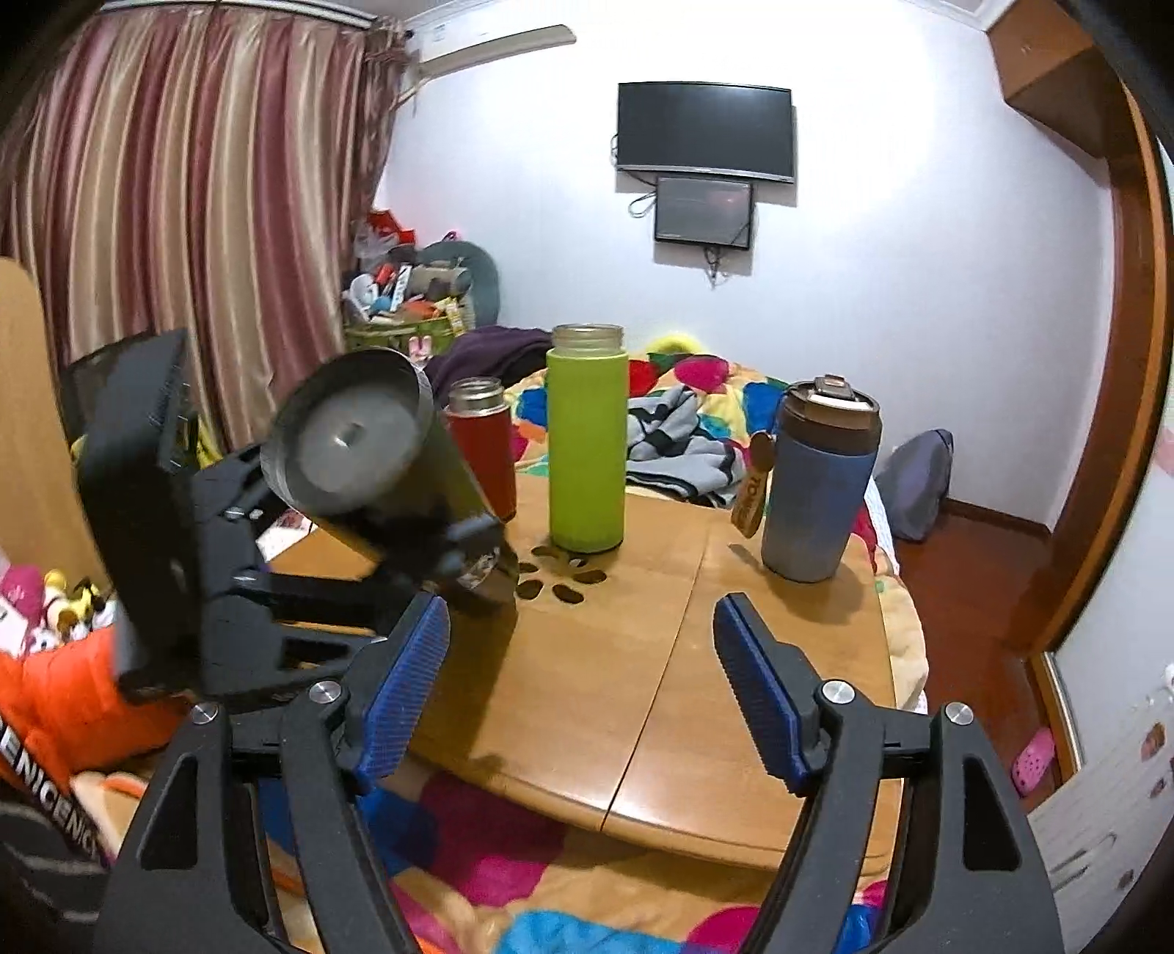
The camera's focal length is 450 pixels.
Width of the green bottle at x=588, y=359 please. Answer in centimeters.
6.0 cm
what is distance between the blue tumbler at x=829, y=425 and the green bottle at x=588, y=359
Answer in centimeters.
17.3 cm
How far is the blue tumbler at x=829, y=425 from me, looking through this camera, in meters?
0.269 m
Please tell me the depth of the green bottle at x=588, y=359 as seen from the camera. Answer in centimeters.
30.9 cm
